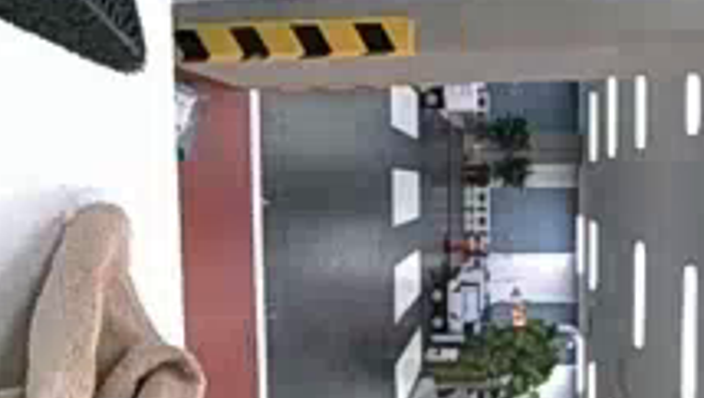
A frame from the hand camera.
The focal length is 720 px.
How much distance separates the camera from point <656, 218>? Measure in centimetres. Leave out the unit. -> 746.7
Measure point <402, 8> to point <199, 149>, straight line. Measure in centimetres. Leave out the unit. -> 95.2
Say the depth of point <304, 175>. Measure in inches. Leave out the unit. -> 154.3
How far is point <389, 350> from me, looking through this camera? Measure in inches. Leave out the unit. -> 251.2
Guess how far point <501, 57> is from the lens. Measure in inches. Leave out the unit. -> 88.0
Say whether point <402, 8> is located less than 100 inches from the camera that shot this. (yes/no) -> Yes.
